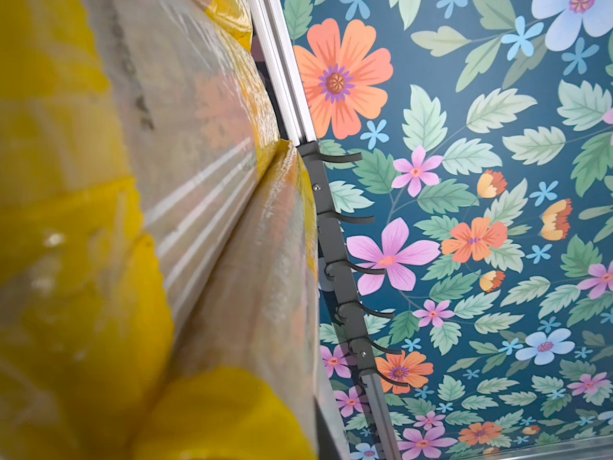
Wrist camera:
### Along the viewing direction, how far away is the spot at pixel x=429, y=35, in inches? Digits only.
14.4

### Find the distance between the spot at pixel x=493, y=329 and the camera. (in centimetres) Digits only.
61.4

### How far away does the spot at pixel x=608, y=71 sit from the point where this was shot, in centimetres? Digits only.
40.0

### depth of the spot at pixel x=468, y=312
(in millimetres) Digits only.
589

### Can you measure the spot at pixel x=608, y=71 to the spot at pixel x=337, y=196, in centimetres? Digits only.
30.6

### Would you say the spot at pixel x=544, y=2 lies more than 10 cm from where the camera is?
Yes

